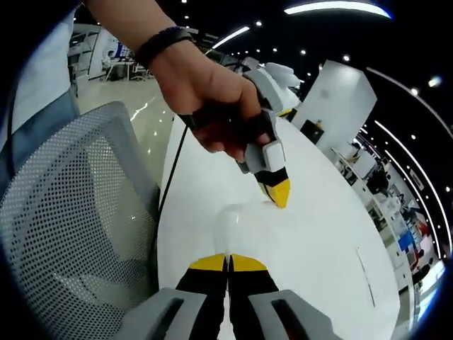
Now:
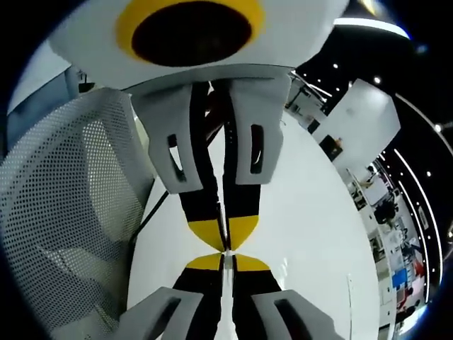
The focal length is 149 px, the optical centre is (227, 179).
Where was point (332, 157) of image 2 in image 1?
[315, 140]
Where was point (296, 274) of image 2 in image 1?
[306, 249]
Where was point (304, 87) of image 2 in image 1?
hidden
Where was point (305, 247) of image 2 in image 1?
[308, 224]
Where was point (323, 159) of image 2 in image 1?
[308, 145]
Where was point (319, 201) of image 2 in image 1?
[311, 182]
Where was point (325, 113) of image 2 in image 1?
[301, 100]
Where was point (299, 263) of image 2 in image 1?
[306, 238]
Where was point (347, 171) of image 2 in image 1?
[333, 150]
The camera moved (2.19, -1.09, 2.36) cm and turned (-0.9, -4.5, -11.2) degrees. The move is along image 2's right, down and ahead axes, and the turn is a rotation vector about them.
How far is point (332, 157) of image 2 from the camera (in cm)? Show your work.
Match in image 1: (315, 140)
Lens distortion: too large to triangulate
Estimated depth: about 197.5 cm
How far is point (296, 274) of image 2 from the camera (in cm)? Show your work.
Match in image 1: (306, 249)
Lens distortion: too large to triangulate
Estimated depth: about 23.7 cm
